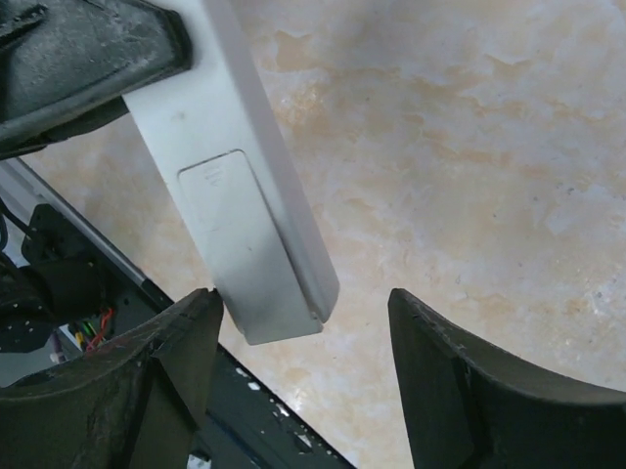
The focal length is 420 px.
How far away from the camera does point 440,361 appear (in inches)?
3.51

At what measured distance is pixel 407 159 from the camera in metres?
0.29

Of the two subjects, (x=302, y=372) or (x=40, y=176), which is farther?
(x=40, y=176)

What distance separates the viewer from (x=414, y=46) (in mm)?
281

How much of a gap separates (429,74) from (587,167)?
0.11 m

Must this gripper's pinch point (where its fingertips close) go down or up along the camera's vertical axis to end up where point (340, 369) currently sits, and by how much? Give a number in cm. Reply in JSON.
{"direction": "down", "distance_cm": 8.6}

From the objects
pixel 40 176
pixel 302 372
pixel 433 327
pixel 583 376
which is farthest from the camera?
pixel 40 176

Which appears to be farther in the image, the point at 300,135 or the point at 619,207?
the point at 300,135

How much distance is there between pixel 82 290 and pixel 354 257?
0.26 metres

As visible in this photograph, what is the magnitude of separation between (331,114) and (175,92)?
207 millimetres

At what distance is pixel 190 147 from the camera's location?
12.2cm

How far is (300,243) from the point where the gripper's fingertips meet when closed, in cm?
2.8

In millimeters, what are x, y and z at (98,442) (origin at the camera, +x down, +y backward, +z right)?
(32, -64, -33)

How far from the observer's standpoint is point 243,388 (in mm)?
375

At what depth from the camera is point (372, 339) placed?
1.058 feet

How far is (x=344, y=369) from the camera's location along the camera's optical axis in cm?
33.5

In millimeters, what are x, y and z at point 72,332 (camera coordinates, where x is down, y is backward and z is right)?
(107, -456, -261)

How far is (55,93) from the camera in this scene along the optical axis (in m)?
0.11

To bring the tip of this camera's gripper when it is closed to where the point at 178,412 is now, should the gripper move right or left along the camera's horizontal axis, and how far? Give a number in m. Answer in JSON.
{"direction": "left", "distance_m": 0.029}

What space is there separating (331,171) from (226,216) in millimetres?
198

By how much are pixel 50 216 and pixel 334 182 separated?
310 millimetres

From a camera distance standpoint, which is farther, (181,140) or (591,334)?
(591,334)

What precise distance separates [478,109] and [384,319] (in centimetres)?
16.0

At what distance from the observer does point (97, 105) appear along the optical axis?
11.4cm

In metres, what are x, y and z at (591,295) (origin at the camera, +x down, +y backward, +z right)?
(0.038, -0.261, 0.173)

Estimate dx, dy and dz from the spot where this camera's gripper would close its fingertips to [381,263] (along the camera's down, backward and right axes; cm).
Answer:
(0.0, -16.2, 5.5)

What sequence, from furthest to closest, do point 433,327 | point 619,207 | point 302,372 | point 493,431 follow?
point 302,372, point 619,207, point 433,327, point 493,431
